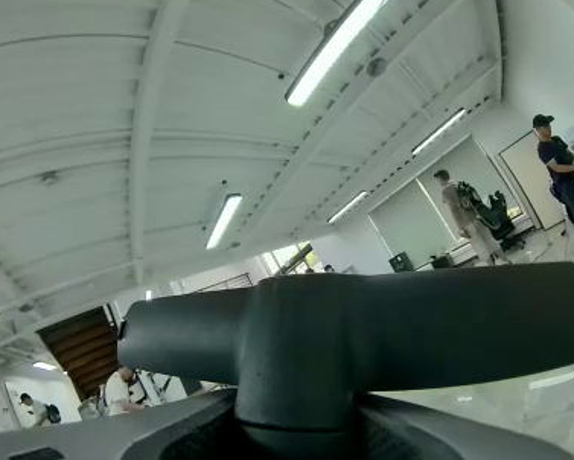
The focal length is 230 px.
Would you say the surface at (363, 329) lies more than 0.04 metres from where the camera is? -> yep
Would you say the surface at (320, 247) lies more than 3 metres from where the camera is? -> yep
Would you say the surface at (86, 328) lies more than 7 metres from where the camera is? -> nope
Would you say the surface at (169, 398) lies more than 2 metres from where the camera is? -> yep
